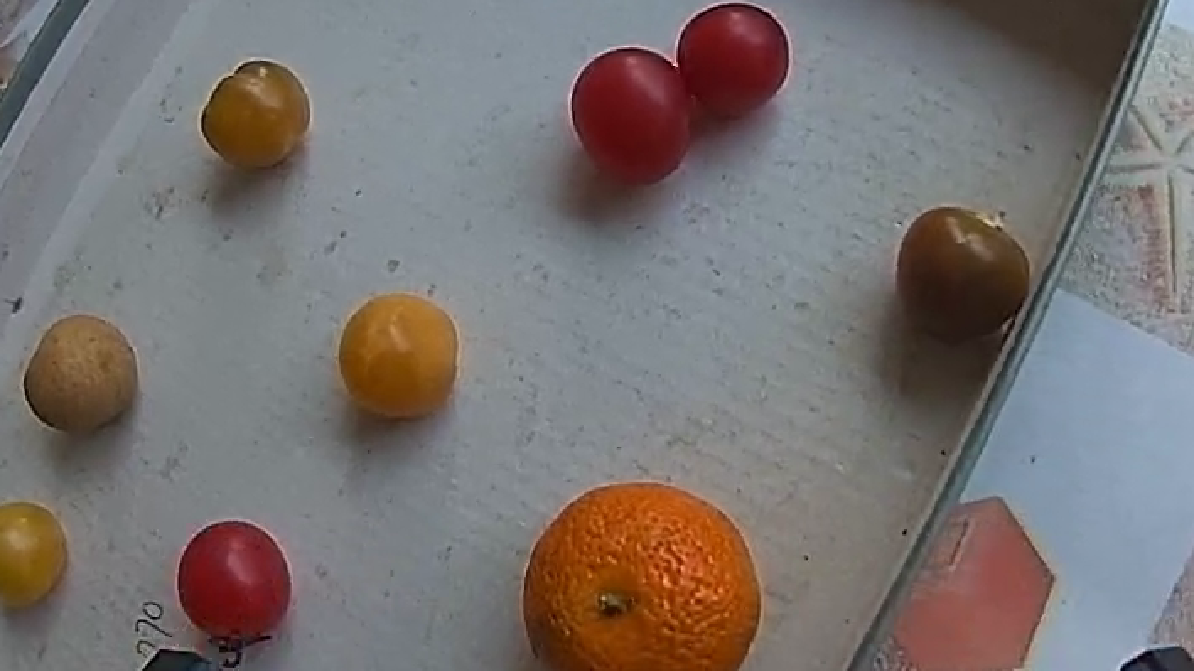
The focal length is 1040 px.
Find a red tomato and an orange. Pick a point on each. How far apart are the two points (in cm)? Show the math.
Red tomato: at (629, 108), depth ≈ 17.4 cm
Orange: at (640, 587), depth ≈ 14.7 cm
Difference across the image ≈ 7.6 cm
Depth difference = 17.4 - 14.7 = 2.7 cm
Straight-line distance = sqrt(difference across the image^2 + depth difference^2) = sqrt(7.6^2 + 2.7^2) = 8.1 cm
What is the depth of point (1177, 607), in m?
0.16
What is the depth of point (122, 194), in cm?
21.8
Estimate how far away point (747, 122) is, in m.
0.19
